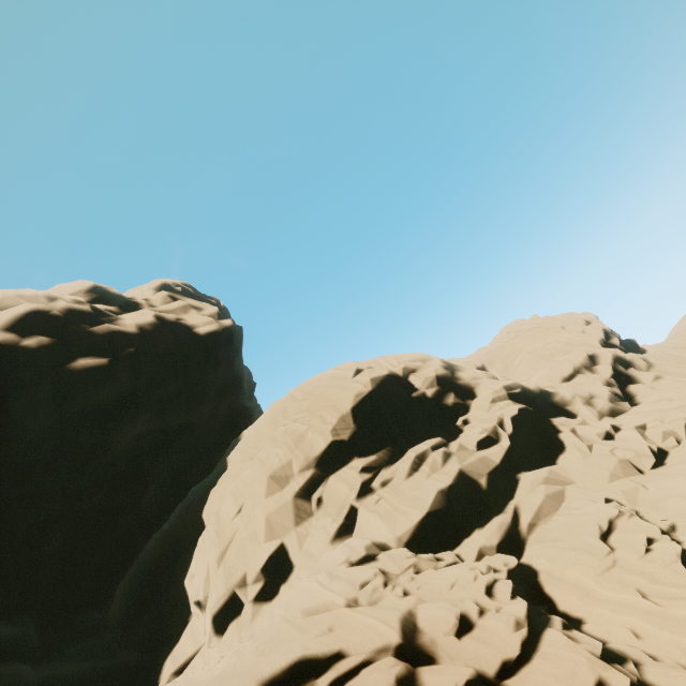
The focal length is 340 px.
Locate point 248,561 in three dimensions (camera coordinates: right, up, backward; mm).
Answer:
(-3509, -8068, -12688)

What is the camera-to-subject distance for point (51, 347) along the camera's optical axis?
22188 mm

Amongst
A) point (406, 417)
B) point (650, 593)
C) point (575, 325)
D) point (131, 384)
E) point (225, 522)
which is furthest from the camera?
point (575, 325)

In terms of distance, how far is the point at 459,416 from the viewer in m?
19.1

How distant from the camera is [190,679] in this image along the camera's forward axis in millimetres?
7707

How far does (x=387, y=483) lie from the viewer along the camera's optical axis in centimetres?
1355

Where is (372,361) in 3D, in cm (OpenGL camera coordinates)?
(187, -119, -2180)

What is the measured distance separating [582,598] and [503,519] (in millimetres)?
3320

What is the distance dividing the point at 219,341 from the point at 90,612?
20663 mm

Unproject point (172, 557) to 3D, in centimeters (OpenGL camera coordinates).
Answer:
(-843, -1059, -1691)

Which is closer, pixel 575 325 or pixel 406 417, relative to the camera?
pixel 406 417

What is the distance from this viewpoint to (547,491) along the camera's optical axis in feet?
46.7

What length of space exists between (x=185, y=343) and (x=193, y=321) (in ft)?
12.3

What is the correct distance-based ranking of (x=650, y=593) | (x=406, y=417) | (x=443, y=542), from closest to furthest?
(x=650, y=593) → (x=443, y=542) → (x=406, y=417)

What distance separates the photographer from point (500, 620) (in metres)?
7.30

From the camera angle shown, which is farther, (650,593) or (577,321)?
(577,321)

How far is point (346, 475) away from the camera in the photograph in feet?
45.4

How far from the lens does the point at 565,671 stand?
6125mm

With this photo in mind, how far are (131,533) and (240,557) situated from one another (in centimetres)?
1128

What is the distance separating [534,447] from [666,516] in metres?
5.74

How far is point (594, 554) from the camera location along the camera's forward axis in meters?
10.0

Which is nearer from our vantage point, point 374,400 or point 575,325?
point 374,400

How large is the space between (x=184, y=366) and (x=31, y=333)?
31.4 ft
